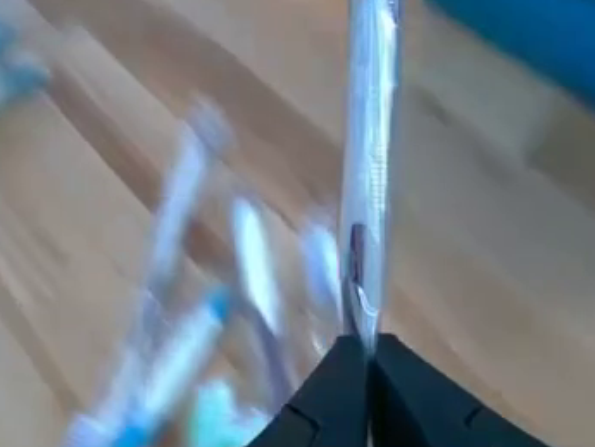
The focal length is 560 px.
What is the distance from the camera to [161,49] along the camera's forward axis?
31.5 centimetres

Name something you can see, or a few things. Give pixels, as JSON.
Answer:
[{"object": "wrapped toothbrush", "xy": [364, 285]}, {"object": "wrapper", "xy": [371, 104]}]

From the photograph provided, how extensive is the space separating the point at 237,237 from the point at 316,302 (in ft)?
0.166

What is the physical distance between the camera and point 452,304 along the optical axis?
219 mm

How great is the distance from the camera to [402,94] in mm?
254

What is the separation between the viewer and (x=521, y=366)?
0.203 meters

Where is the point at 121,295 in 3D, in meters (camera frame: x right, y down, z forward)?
(-0.086, 0.036, 0.276)

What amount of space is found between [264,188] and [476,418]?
0.205m

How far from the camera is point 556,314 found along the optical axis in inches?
8.04

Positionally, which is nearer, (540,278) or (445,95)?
(540,278)

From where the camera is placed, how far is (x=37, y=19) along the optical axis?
0.358 metres

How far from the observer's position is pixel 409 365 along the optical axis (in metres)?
0.086

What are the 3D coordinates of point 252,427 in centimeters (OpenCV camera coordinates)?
(-1.9, 8.5, 22.9)

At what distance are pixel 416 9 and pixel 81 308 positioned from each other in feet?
0.713

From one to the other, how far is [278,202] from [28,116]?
0.576 feet

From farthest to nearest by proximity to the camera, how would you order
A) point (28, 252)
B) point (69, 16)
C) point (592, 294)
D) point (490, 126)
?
1. point (69, 16)
2. point (28, 252)
3. point (490, 126)
4. point (592, 294)

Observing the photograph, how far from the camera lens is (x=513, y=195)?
22.3 centimetres

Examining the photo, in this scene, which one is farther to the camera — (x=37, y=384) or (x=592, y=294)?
(x=37, y=384)
